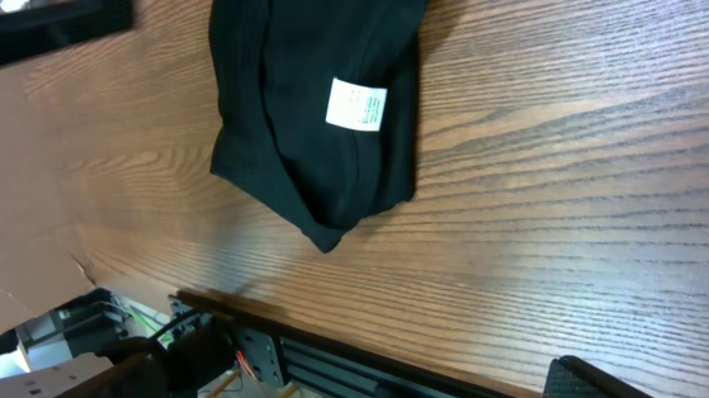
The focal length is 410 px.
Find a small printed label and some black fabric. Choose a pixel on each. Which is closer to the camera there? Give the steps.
Small printed label: pixel (355, 100), depth: about 24.1 cm
Black fabric: pixel (327, 173), depth: about 32.2 cm
Comparison: 24.1 < 32.2
Closer: small printed label
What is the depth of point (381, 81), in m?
0.251
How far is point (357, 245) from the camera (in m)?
0.352
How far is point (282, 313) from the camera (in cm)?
45.9
